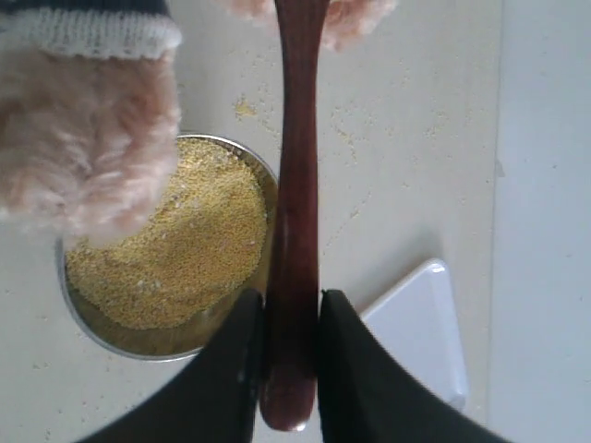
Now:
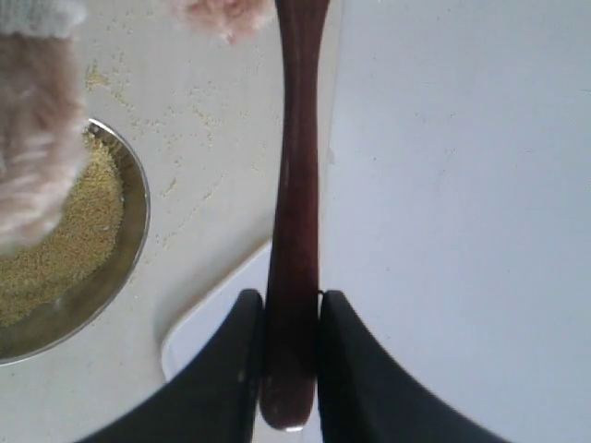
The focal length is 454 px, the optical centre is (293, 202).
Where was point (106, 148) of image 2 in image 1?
[249, 168]
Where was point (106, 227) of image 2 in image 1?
[252, 241]
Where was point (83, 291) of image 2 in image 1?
[234, 299]
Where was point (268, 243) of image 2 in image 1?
[428, 262]
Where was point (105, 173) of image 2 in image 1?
[249, 191]
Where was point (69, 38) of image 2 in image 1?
[161, 59]
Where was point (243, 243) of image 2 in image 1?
[397, 263]
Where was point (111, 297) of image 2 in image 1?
hidden
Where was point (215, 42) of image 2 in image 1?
[355, 62]
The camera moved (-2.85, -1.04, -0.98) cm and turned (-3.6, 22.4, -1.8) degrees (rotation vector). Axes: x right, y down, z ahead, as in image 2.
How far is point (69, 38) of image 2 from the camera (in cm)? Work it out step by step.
Match in image 1: (161, 59)
Lens distortion: small
With the camera's turn undone = (161, 59) rotated by (3.6, -22.4, 1.8) degrees = (-70, -19)
Shift in x = -70 - 69 = -139 px
Pixels from centre = -70 - 293 = -363 px
Depth = (focal length * move right - pixels from centre * move ahead) / shift = (454 * (-2.85) - (-363) * (-0.98)) / (-139) = (-1293.9 - 355.74) / (-139) = -1649.64 / (-139) = 11.9 cm
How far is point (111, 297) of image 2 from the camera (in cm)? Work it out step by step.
Match in image 1: hidden, so can't triangulate
Depth ≈ 28.6 cm
